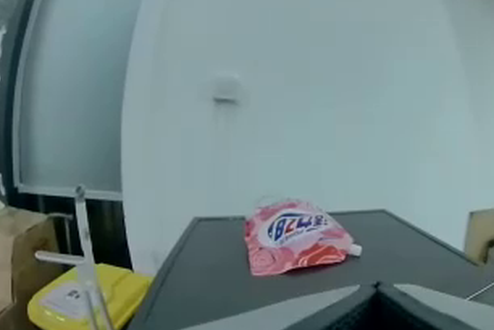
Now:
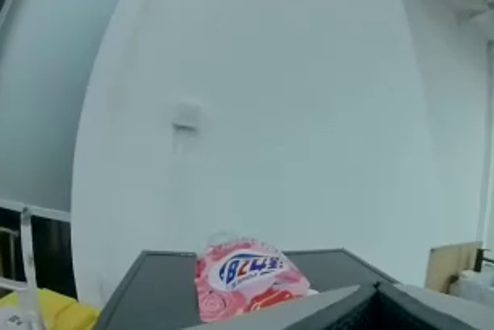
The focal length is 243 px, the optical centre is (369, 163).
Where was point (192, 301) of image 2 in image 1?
[243, 258]
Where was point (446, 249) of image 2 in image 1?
[485, 213]
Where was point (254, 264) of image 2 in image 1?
[300, 222]
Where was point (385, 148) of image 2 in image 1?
[422, 110]
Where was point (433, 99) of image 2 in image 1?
[470, 59]
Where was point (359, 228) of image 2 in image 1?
[398, 191]
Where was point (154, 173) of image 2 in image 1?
[199, 147]
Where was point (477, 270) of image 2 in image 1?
out of view
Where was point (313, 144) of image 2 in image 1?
[351, 109]
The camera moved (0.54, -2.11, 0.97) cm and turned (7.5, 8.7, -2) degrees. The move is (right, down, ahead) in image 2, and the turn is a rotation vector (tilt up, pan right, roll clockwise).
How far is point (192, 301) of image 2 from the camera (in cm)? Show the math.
Match in image 1: (243, 258)
Lens distortion: too large to triangulate
Depth by eye ≈ 34.3 cm
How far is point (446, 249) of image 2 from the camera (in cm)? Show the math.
Match in image 1: (485, 213)
Lens distortion: too large to triangulate
Depth by eye ≈ 151.4 cm
